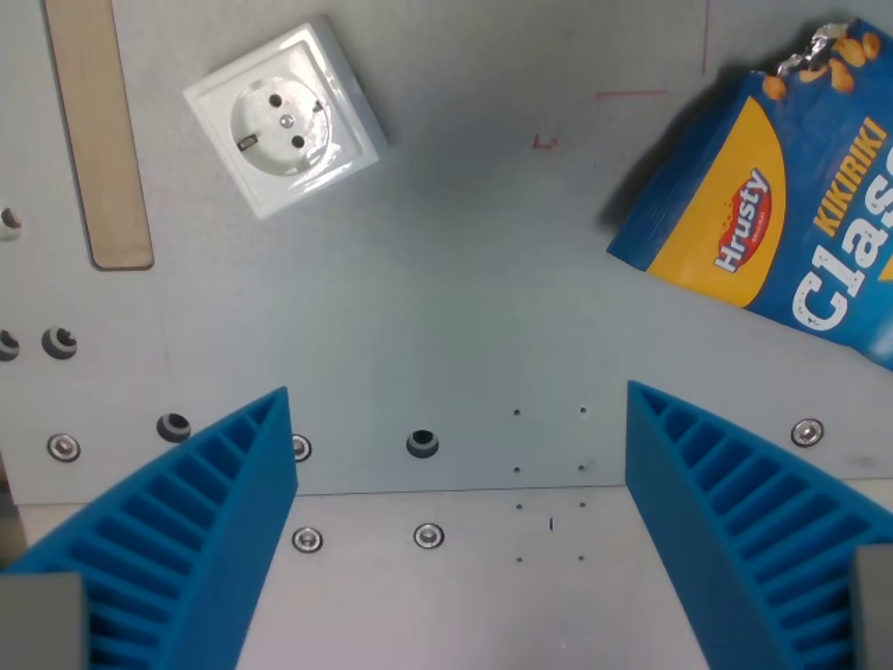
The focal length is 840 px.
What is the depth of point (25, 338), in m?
0.517
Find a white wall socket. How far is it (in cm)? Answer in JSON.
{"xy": [286, 119], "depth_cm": 41.4}
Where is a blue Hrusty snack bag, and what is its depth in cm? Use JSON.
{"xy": [783, 194], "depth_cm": 42.1}
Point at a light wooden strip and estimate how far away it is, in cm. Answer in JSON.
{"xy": [101, 124], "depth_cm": 46.0}
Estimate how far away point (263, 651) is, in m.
0.627
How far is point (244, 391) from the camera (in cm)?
53.3
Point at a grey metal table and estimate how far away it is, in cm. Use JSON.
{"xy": [475, 251], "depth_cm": 49.2}
